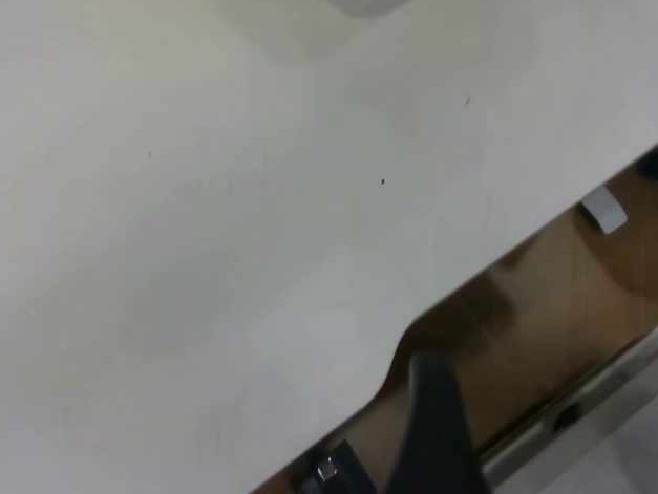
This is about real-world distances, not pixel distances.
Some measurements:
- Now find how far point [638, 308] is from point [42, 61]. Use a full sentence.
- Measured point to point, point [42, 61] and point [638, 308] are 127.2 centimetres apart.
- Would you say point [638, 308] lies more than 90 centimetres from where the camera is? Yes or no?
- Yes.
- Find the depth of point [341, 208]. Tell me briefly.
- The depth of point [341, 208] is 43.5 centimetres.
- Assess if point [465, 14] is at a larger distance from the camera than point [155, 255]. Yes or no?
- Yes.
- Camera-to-point [42, 61] range? Tell me briefly.
- Point [42, 61] has a depth from the camera of 46.0 centimetres.
- Along the viewing direction, how far away is point [487, 103]? Use a full sentence.
- The estimated depth of point [487, 103] from the camera is 46.4 centimetres.
- Please give distance of point [155, 255] from point [465, 14]. Tell me briefly.
- As the crow flies, point [155, 255] to point [465, 14] is 28.8 centimetres.
- Is point [508, 43] more distant from the camera than 20 centimetres? Yes or no?
- Yes.
